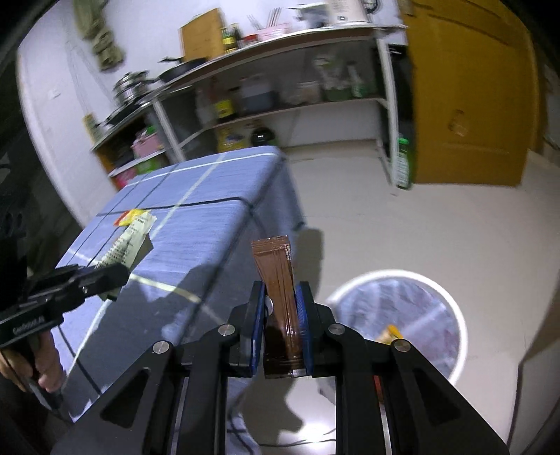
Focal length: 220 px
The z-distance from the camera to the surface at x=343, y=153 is 122.5 cm.
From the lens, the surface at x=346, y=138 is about 116.9 cm away.
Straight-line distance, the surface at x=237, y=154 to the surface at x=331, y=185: 67.4 cm.
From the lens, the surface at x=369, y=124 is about 106.6 cm away.
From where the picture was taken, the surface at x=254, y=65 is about 89.9 cm away.
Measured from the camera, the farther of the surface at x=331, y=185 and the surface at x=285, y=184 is the surface at x=331, y=185.
